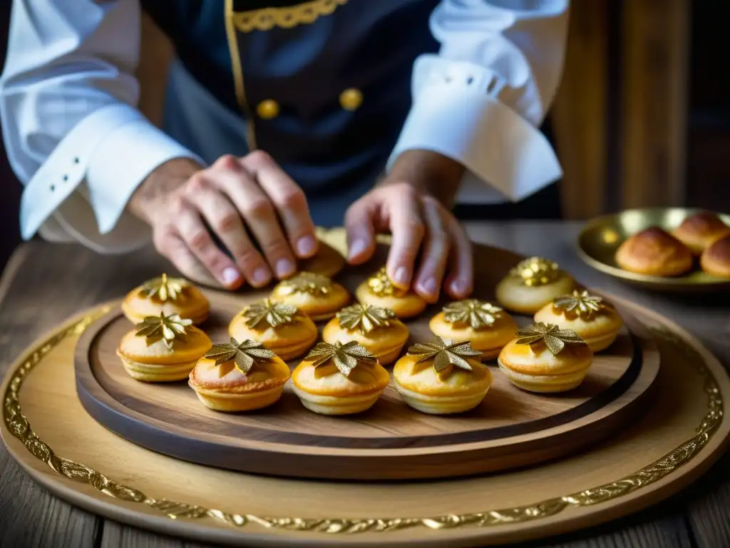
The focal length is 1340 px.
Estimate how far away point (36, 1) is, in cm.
116.8
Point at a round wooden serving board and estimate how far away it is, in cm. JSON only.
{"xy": [377, 427], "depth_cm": 84.3}
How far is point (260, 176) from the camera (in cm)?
106.4
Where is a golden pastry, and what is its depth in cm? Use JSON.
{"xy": [239, 376], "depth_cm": 85.1}
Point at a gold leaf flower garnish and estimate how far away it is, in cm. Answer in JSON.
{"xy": [340, 356], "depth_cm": 86.0}
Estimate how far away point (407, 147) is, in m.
1.185
